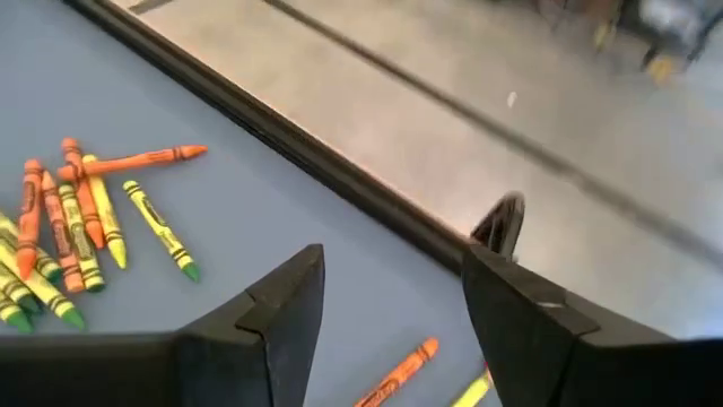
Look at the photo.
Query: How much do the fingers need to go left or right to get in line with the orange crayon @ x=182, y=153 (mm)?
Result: 142 mm left
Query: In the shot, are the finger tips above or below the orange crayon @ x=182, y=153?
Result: below
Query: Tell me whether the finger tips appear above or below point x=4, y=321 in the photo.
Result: above
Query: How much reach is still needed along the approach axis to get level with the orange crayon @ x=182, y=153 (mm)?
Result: 170 mm
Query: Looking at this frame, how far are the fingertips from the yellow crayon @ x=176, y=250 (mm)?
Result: 175 mm
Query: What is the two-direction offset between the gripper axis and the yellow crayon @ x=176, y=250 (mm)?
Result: 126 mm left; 54 mm down
